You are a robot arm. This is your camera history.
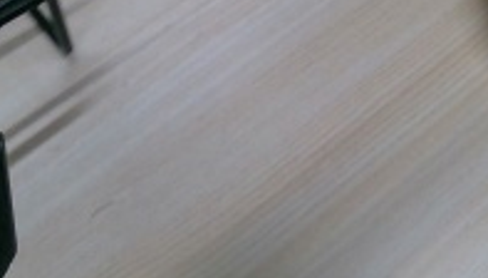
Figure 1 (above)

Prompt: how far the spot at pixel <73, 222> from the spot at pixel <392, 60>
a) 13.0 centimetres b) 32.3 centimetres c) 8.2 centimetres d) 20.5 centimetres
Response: a) 13.0 centimetres

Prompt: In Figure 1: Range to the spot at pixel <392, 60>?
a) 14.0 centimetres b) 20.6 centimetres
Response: b) 20.6 centimetres

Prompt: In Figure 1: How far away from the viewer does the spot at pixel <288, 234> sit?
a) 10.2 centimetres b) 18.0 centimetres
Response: b) 18.0 centimetres

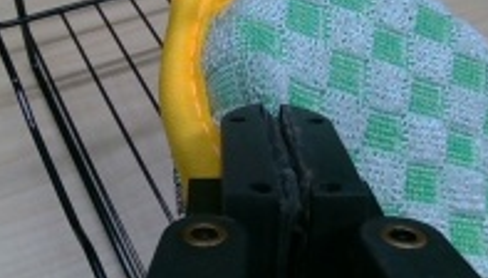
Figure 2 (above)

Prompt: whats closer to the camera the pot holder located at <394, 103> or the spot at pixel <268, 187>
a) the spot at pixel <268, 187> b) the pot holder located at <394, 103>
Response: a) the spot at pixel <268, 187>

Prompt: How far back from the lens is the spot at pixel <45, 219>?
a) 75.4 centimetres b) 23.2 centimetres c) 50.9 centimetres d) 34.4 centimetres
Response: b) 23.2 centimetres

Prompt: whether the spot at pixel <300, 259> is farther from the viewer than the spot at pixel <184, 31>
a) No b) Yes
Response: a) No

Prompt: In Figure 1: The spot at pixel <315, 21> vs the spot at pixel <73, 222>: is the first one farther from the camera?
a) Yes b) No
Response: a) Yes

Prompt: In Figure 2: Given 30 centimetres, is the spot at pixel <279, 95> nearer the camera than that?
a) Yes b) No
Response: a) Yes

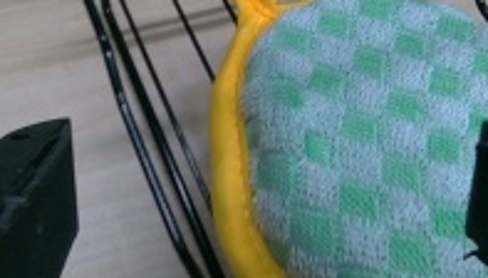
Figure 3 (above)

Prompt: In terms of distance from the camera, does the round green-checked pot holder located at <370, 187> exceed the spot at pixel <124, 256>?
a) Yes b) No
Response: b) No

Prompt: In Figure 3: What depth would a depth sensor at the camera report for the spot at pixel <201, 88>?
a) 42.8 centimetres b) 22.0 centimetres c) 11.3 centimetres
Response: b) 22.0 centimetres

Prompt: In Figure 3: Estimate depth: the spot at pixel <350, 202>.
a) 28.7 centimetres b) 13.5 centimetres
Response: b) 13.5 centimetres

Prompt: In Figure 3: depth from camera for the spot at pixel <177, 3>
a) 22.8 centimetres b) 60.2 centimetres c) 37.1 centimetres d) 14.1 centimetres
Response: a) 22.8 centimetres

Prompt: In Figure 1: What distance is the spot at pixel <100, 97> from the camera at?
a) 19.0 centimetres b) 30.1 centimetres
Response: a) 19.0 centimetres

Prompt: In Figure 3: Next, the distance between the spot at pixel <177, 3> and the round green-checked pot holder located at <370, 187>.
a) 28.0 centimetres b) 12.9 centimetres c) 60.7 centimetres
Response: b) 12.9 centimetres

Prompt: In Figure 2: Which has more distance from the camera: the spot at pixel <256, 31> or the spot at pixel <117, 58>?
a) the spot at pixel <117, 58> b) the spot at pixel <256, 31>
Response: a) the spot at pixel <117, 58>

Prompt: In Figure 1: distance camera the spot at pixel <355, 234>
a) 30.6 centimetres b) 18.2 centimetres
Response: b) 18.2 centimetres

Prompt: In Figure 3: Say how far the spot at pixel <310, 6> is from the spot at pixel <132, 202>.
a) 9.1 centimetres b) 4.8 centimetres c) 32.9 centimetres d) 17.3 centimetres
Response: a) 9.1 centimetres

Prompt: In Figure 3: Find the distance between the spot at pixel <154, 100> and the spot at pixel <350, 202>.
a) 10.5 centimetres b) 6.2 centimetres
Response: a) 10.5 centimetres

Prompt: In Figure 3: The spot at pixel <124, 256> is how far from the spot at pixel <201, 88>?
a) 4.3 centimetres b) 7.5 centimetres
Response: b) 7.5 centimetres

